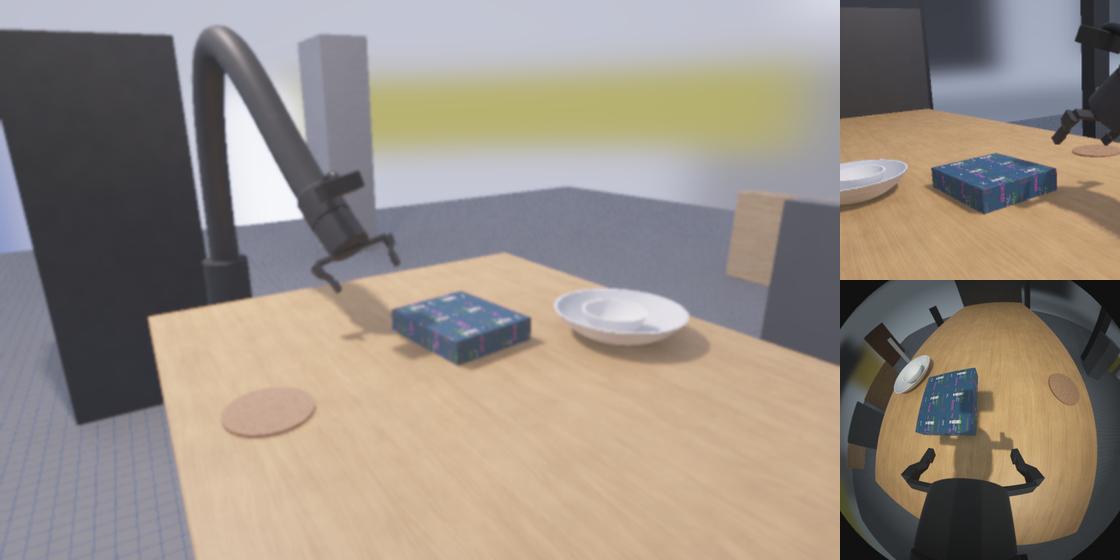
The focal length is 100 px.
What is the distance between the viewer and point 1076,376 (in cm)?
19.5

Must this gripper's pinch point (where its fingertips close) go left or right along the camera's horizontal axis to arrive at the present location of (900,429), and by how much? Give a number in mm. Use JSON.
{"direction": "left", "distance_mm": 232}

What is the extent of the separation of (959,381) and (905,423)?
20.3 cm

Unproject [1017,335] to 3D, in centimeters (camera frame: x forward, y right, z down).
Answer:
(29.3, 14.7, -33.3)

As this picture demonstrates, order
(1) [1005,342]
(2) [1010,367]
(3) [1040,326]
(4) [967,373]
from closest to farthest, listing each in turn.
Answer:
(4) [967,373] → (2) [1010,367] → (1) [1005,342] → (3) [1040,326]

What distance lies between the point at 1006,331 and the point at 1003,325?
8.5 centimetres

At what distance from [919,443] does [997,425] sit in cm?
19.1

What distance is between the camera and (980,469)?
0.588ft

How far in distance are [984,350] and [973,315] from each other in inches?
21.91

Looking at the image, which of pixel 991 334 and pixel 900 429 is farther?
pixel 991 334

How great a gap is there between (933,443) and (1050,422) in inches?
10.13

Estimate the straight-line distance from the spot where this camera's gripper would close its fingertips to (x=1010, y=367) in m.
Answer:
0.235

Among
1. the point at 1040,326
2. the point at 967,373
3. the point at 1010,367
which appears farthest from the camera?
the point at 1040,326

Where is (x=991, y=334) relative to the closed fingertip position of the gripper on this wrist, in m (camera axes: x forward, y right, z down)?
(0.201, 0.056, -0.389)

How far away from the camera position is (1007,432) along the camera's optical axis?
192mm

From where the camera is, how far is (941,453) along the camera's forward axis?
8.02 inches

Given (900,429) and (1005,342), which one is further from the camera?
(1005,342)

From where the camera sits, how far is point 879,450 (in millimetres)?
250

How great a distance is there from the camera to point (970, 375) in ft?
0.693

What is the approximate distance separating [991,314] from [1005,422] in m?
0.758

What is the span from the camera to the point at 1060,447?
15.9 cm

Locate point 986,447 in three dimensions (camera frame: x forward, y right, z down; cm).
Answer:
(19.1, 1.3, 5.1)

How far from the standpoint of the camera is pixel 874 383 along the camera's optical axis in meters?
1.028

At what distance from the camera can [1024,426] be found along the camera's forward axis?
0.189 metres

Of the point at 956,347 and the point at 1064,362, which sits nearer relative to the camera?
the point at 1064,362

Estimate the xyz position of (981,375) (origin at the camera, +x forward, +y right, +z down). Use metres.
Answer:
(0.249, 0.004, -0.114)
